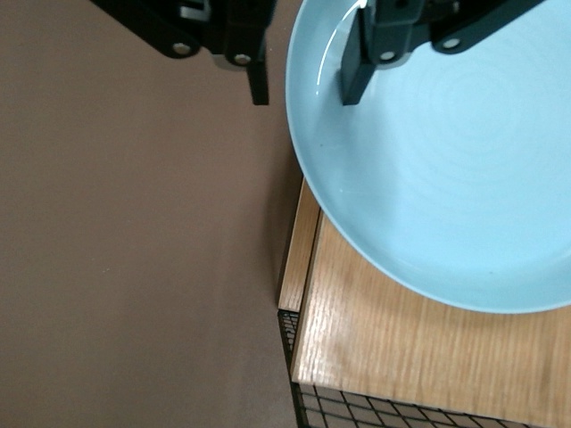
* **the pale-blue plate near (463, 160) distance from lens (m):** 0.158
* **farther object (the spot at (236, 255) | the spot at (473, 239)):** spot at (236, 255)
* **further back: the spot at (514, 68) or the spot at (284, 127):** spot at (284, 127)
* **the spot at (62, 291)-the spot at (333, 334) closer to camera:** spot at (333, 334)
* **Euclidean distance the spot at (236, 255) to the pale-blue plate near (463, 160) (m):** 0.209
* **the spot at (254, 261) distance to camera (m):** 0.313
